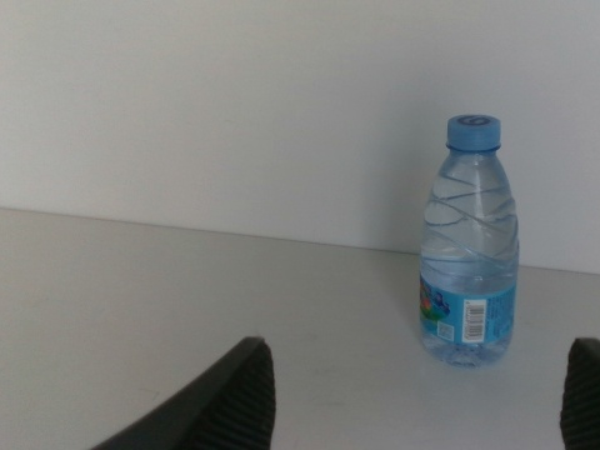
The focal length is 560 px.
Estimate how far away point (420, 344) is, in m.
0.417
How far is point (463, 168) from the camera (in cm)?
34.7
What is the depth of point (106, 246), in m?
0.560
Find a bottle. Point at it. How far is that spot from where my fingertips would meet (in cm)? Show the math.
Where the fingertips would meet: at (419, 380), depth ≈ 11.9 cm
Bottle: at (470, 244), depth ≈ 35.2 cm
Forward = object depth − fingertip depth = 35.2 − 11.9 = 23.3 cm
Right of the fingertips ≈ 4.7 cm
Down from the fingertips ≈ -2.2 cm
Distance = √(forward² + right² + down²) = √(23.3² + 4.7² + (-2.2)²) = 23.9 cm
